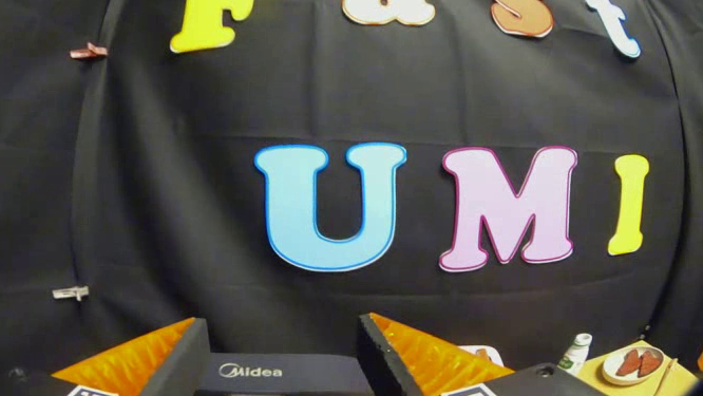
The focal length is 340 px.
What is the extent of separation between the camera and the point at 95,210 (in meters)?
0.702

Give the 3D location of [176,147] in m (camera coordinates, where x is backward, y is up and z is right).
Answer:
(-0.736, 0.136, -0.424)

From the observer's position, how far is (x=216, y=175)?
737mm

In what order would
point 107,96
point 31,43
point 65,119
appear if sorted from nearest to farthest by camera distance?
point 31,43, point 65,119, point 107,96

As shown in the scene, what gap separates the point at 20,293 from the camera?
46.3 centimetres

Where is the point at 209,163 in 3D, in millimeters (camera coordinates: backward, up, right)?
(-737, 90, -332)

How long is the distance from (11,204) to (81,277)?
12.11 inches

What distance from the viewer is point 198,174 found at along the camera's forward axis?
74.2cm

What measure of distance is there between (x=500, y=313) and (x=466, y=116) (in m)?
0.537

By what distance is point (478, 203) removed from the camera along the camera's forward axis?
28.78 inches

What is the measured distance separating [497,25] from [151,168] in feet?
3.239

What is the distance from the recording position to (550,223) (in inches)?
28.37

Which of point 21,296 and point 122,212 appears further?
point 122,212

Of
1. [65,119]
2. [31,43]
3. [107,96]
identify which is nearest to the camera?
[31,43]

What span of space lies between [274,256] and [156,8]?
34.50 inches

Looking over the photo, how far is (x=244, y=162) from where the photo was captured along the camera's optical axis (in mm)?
736

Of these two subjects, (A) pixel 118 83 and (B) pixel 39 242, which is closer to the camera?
(B) pixel 39 242

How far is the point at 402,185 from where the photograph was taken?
0.736 meters

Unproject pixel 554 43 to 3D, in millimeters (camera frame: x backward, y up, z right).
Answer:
(-709, 436, 584)

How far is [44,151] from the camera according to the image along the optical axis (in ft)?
1.833

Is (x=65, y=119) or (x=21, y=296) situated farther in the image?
(x=65, y=119)

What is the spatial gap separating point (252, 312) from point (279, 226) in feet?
0.815

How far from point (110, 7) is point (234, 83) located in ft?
1.950
